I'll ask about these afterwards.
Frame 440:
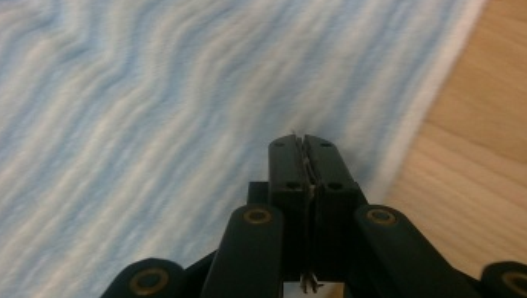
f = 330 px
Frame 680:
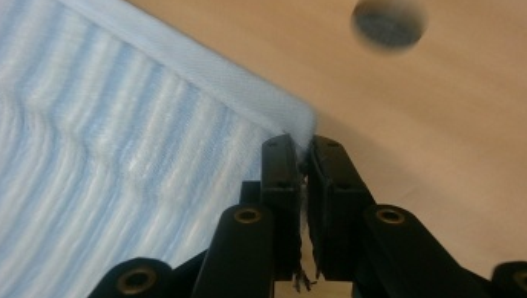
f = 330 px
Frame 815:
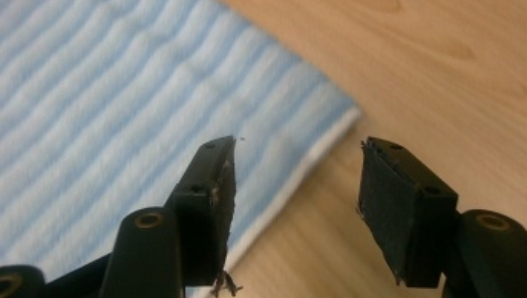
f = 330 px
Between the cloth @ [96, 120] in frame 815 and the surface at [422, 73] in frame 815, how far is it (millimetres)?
About 197mm, straight-line.

